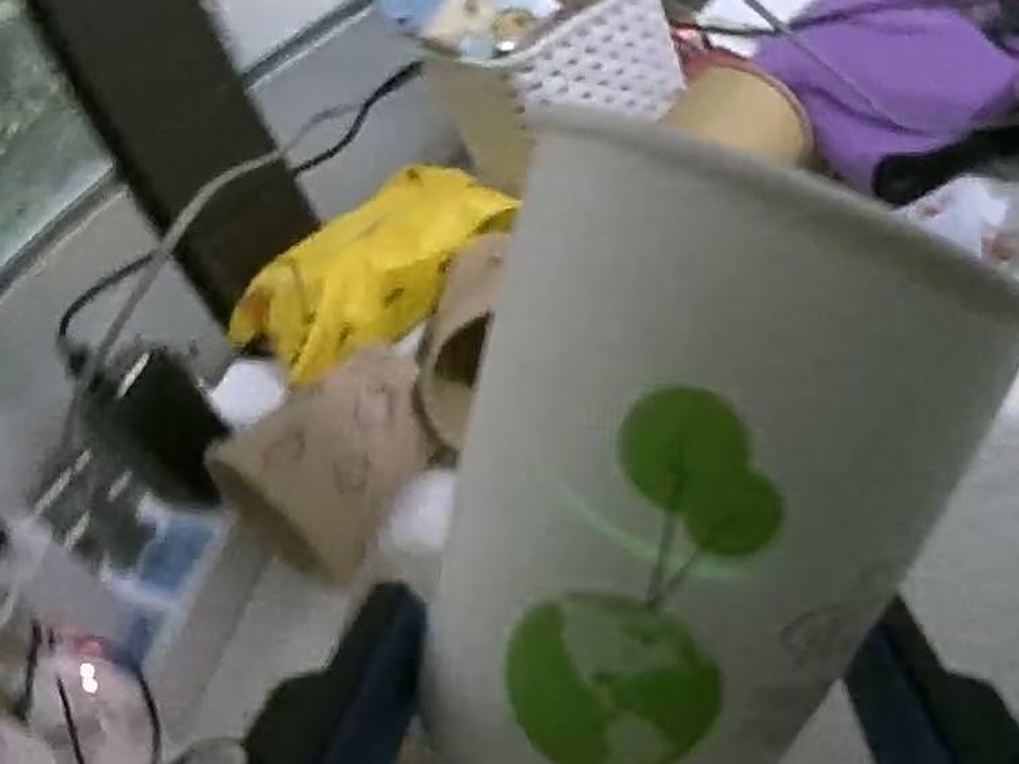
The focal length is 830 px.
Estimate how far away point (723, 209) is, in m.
0.072
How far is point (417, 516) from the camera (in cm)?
32.6
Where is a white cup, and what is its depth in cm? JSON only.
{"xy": [742, 383], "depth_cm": 7.5}
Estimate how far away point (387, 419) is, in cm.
30.7
